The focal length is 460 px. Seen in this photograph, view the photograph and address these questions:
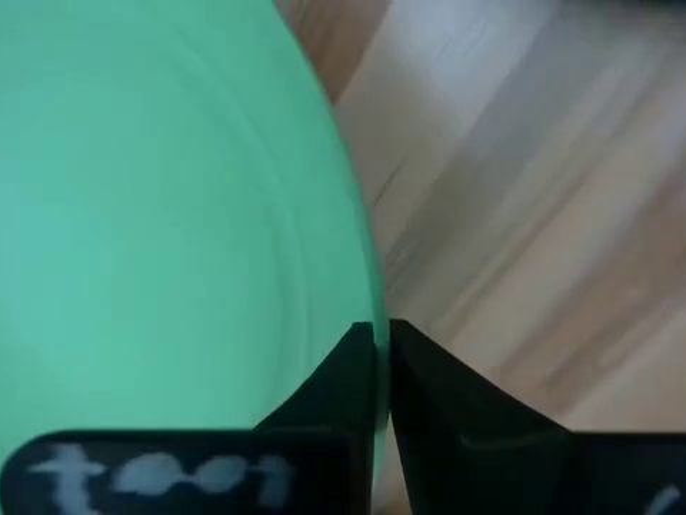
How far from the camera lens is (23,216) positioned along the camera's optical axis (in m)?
0.183

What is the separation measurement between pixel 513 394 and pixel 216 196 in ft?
0.428

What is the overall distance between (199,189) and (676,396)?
17.6 centimetres

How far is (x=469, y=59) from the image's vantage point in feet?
0.476

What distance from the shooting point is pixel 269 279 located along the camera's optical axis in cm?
14.7

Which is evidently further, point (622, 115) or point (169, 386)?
point (169, 386)

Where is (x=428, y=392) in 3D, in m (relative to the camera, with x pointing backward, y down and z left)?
(-0.071, 0.021, -0.013)

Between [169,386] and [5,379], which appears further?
[5,379]

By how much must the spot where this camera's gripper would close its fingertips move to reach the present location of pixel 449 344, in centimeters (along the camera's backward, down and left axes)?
(-6.8, 1.3, -3.1)

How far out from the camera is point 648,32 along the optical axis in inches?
5.05

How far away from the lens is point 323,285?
0.437 ft

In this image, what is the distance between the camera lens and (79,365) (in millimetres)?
187

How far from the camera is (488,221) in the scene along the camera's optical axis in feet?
0.520

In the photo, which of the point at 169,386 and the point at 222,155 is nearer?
the point at 222,155

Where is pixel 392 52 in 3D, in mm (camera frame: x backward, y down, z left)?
(-152, -67, -16)

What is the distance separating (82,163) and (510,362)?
0.173m

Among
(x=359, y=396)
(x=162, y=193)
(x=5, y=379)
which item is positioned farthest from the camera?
(x=5, y=379)

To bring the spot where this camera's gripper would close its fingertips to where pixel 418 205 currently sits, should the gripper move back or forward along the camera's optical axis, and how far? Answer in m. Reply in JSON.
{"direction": "forward", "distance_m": 0.055}

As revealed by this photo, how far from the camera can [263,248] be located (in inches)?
5.78

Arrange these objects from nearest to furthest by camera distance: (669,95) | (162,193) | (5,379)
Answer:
(669,95) < (162,193) < (5,379)

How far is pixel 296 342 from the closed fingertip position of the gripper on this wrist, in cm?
4.2

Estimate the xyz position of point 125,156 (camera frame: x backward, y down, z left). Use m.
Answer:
(-0.159, -0.035, 0.075)

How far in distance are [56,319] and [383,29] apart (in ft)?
0.555

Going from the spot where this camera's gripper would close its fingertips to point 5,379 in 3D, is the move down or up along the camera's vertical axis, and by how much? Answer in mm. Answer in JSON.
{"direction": "down", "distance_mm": 33}

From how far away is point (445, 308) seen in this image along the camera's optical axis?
0.569ft

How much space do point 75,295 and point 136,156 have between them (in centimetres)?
6.7

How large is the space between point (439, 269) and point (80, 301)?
14.1 cm
